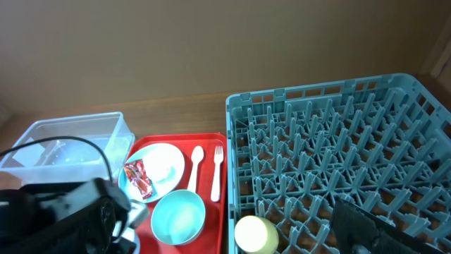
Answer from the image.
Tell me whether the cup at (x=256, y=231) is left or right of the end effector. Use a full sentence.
Compared with the jaws, the cup at (x=256, y=231) is off to the right.
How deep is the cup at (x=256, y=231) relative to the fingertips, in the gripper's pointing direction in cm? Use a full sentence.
The axial distance from the jaws to the cup at (x=256, y=231) is 20.2 cm.
